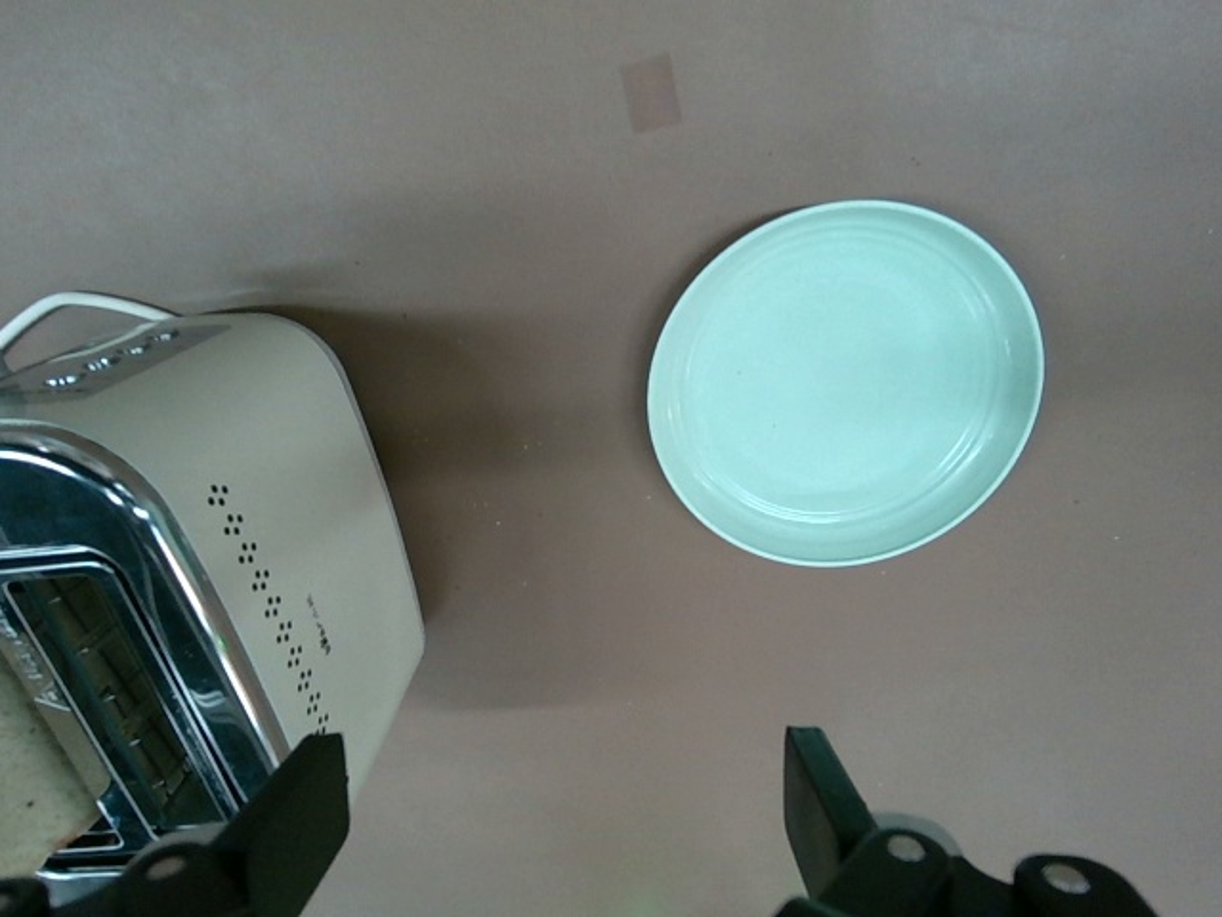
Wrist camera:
Gust hitting the toaster on its centre-facing side: would it move right or left in the photo? left
Which side edge of the frame is the toaster farthest from: right or left? right
Which way should the pale mint-green plate at (846, 377) slide to reach the farther side edge of the photo, left or right? left
